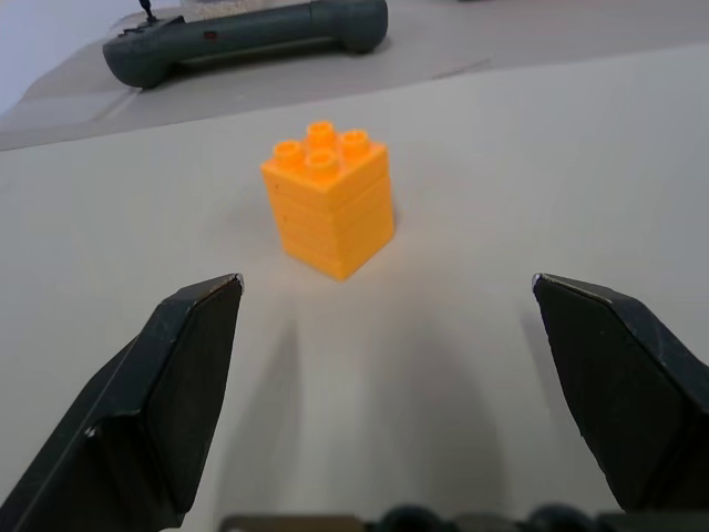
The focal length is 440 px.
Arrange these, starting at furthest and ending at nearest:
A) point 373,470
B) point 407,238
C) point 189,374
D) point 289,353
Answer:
point 407,238
point 289,353
point 373,470
point 189,374

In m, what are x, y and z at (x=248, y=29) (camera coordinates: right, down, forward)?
(-0.077, -0.175, 0.319)

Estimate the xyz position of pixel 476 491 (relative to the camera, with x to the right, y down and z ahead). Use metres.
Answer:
(0.027, 0.050, 0.096)

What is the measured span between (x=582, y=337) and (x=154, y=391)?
74 mm

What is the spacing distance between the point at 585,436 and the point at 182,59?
1.202 feet

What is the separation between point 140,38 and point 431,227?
0.30 meters

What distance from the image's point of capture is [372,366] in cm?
12.7

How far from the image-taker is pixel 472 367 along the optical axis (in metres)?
0.12

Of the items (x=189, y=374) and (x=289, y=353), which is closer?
(x=189, y=374)

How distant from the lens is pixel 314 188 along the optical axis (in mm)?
134

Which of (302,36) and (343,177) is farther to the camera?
(302,36)

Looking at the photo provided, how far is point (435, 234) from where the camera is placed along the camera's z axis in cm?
16.8

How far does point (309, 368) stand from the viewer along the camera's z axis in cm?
12.9

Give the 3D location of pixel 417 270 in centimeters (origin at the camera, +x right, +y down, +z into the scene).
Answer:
(2.2, 0.1, 15.5)

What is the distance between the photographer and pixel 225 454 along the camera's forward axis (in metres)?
0.11

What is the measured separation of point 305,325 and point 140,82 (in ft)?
1.04

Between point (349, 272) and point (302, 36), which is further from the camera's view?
point (302, 36)

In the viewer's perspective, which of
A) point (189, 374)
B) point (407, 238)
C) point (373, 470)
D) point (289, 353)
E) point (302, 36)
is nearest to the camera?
point (189, 374)

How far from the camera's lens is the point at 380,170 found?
0.483ft

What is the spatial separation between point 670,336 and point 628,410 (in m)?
0.01

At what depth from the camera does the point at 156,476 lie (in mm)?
63

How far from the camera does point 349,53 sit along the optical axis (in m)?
0.36

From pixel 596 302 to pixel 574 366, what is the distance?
1.4cm
